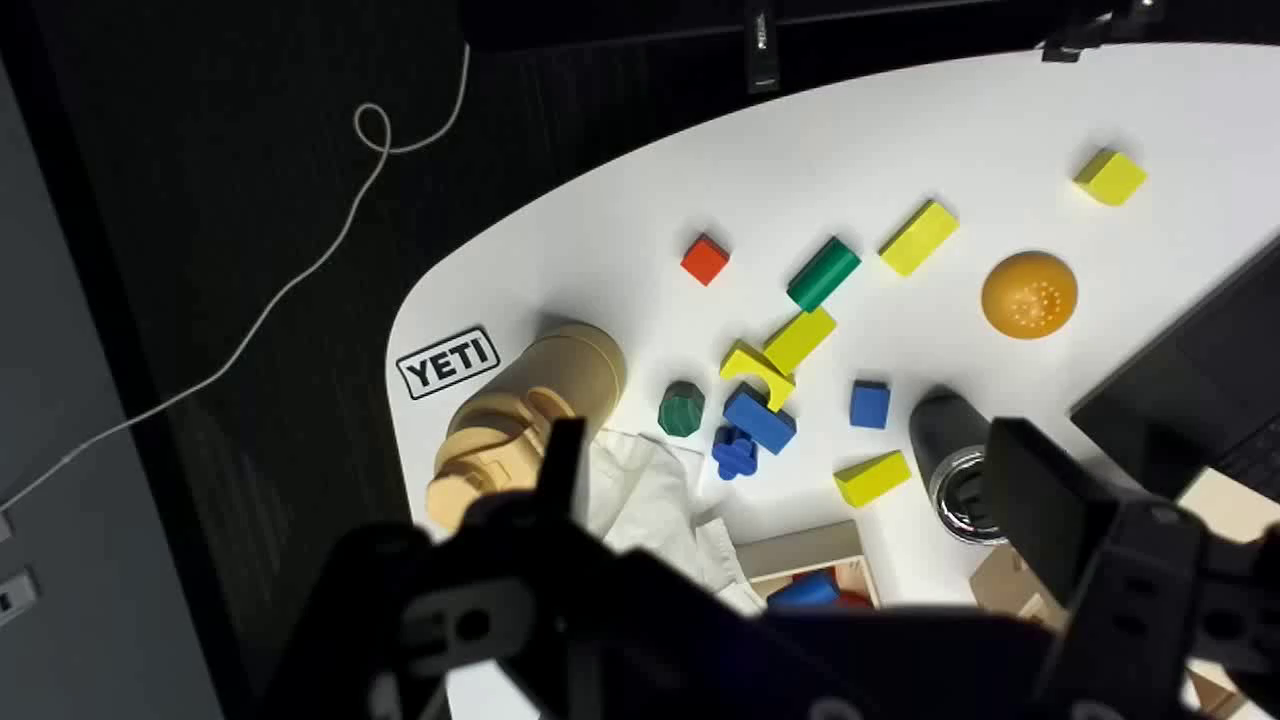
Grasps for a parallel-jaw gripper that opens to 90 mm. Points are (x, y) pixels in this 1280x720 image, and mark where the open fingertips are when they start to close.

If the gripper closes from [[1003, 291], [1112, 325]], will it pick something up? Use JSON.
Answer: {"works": false, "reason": "finger_hits_object"}

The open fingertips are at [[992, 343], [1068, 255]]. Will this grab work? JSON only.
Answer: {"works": true}

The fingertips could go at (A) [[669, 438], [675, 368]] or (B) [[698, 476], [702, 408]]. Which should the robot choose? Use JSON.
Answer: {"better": "A", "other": "finger_hits_object"}

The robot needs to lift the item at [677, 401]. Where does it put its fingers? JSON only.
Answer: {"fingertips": [[654, 393], [714, 417]]}

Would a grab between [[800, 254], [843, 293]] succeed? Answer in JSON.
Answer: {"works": true}

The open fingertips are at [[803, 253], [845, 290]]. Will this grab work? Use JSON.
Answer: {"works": true}

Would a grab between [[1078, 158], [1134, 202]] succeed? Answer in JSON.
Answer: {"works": true}

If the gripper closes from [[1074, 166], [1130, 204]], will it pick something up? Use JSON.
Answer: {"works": true}

